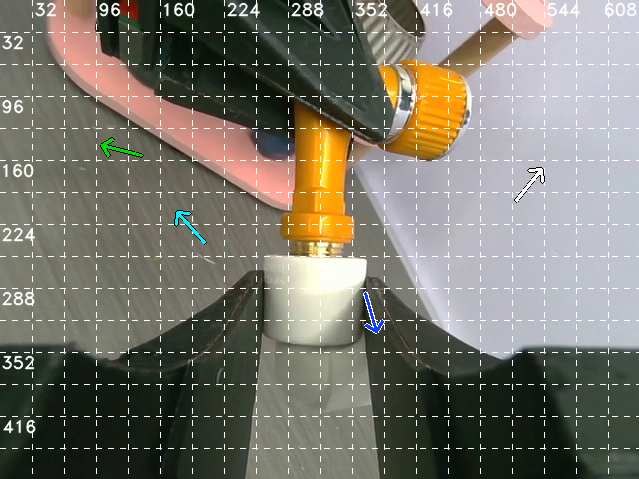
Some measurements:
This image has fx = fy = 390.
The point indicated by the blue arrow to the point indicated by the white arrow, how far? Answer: 20.1 in.
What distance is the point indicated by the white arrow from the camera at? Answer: 20.6 in.
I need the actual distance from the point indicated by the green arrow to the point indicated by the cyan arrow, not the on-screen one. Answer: 4.2 in.
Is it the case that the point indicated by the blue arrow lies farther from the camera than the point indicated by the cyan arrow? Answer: No.
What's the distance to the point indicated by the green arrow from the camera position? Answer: 16.7 in.
